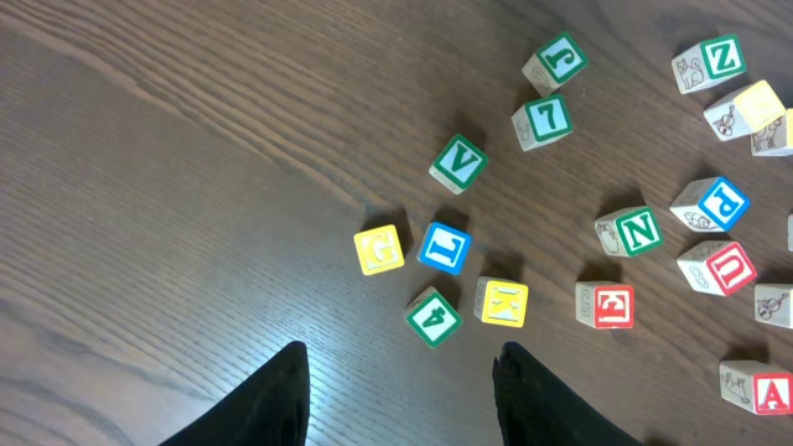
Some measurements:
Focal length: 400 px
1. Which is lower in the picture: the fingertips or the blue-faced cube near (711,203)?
the fingertips
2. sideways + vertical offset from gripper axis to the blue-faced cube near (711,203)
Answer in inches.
right: 9.0 inches, down: 1.7 inches
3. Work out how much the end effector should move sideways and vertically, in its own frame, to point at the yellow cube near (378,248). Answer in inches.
left: 0.6 inches, down: 2.7 inches
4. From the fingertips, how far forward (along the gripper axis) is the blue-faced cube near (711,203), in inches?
~7.8 inches
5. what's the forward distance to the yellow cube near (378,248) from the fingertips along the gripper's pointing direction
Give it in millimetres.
~176 millimetres
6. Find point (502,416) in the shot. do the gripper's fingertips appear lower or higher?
higher
